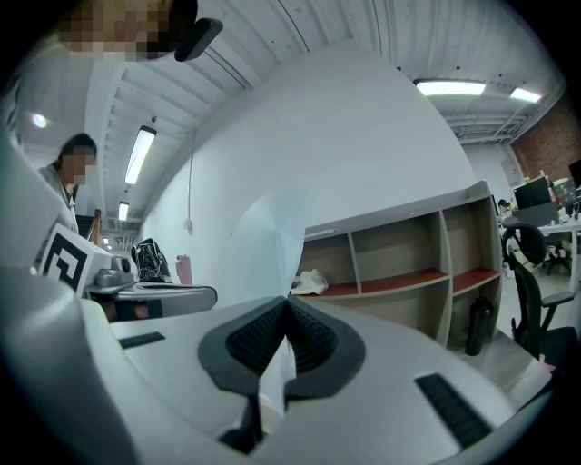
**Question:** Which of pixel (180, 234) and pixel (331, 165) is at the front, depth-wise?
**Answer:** pixel (331, 165)

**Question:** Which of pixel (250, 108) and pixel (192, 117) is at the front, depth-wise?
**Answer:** pixel (250, 108)

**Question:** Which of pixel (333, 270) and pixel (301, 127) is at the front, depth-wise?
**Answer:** pixel (333, 270)

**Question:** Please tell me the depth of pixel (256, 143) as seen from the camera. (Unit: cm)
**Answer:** 81.1

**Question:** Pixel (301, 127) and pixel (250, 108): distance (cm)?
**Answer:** 61.7

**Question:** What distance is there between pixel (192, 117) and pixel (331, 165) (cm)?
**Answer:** 180.0

